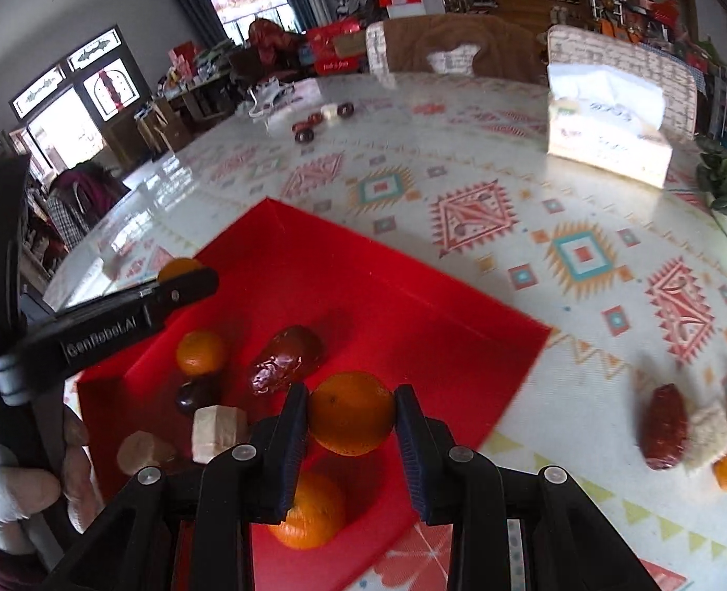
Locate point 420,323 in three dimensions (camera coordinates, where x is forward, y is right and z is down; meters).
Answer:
(0.183, 0.033, 0.016)

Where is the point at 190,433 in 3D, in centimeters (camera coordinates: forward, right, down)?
(16.8, -10.9, 8.7)

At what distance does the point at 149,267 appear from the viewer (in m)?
0.311

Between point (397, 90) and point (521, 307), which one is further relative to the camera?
point (397, 90)

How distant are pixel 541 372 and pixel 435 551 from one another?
0.347ft

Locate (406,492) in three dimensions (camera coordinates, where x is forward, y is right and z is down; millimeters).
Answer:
(128, 21, 91)

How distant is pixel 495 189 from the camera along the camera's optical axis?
0.253 meters

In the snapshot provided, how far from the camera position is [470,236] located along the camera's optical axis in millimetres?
224

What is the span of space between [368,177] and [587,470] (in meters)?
0.297

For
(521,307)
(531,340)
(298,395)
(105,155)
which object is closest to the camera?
(298,395)

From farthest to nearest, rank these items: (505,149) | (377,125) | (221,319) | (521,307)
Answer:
(377,125), (505,149), (221,319), (521,307)

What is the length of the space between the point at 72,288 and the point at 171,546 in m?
0.536

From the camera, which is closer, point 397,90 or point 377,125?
point 377,125

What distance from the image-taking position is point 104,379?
195 mm

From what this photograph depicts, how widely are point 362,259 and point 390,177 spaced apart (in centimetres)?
12.8

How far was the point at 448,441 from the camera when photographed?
0.084m

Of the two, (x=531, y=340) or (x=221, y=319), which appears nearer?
(x=531, y=340)

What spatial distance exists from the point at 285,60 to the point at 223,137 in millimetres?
3216

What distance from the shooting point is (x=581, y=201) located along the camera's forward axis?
0.730 feet

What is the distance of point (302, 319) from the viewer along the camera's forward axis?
0.206m

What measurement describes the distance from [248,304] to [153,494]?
0.181 m

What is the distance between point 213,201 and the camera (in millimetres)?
364

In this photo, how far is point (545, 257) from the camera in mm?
196
